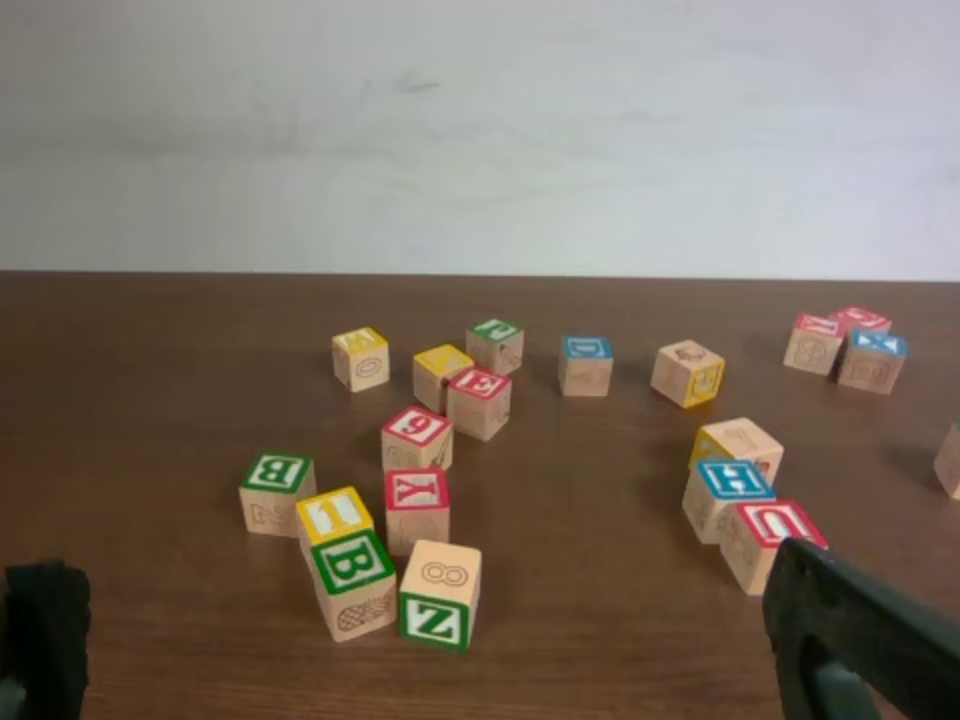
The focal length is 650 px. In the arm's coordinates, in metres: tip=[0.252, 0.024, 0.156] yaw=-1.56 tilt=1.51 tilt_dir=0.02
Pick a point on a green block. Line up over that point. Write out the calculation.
Green block: pixel (435, 619)
Spot straight below the gripper: below the image
Offset right in the image ≈ 0.010 m
Offset up in the image ≈ 0.115 m
Image right, in the arm's axes = (cos(yaw), sin(yaw)) = (cos(-1.56), sin(-1.56)) = (0.011, -1.000)
Image up, in the arm's axes = (-sin(yaw), cos(yaw)) = (1.000, 0.011)
Move = offset right × image right + offset up × image up = 0.010 × (0.011, -1.000) + 0.115 × (1.000, 0.011) = (0.115, -0.009) m
New position = tip + move = (0.252, 0.024) + (0.115, -0.009) = (0.367, 0.015) m
Distance to move = √(0.115² + (-0.009)²) = 0.115 m
Lined up before moving (within 0.02 m)? 0.115 ≥ 0.02, so no
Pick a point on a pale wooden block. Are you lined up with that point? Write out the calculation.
Pale wooden block: pixel (443, 571)
Spot straight below the gripper: below the image
Offset right in the image ≈ 0.014 m
Offset up in the image ≈ 0.128 m
Image right, in the arm's axes = (cos(yaw), sin(yaw)) = (cos(-1.56), sin(-1.56)) = (0.011, -1.000)
Image up, in the arm's axes = (-sin(yaw), cos(yaw)) = (1.000, 0.011)
Move = offset right × image right + offset up × image up = 0.014 × (0.011, -1.000) + 0.128 × (1.000, 0.011) = (0.128, -0.013) m
New position = tip + move = (0.252, 0.024) + (0.128, -0.013) = (0.380, 0.011) m
Distance to move = √(0.128² + (-0.013)²) = 0.129 m
Lined up (within 0.02 m)? 0.129 ≥ 0.02, so no
